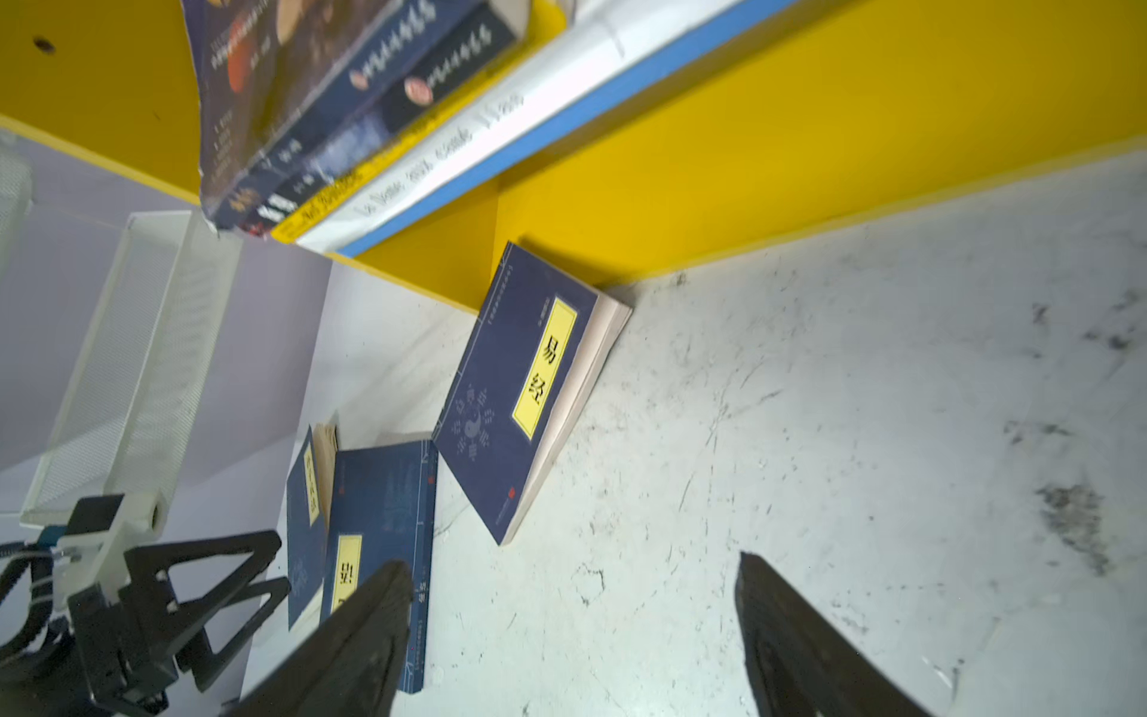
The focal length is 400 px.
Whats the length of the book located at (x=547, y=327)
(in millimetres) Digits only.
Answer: 186
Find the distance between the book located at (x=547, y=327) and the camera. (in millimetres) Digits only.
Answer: 290
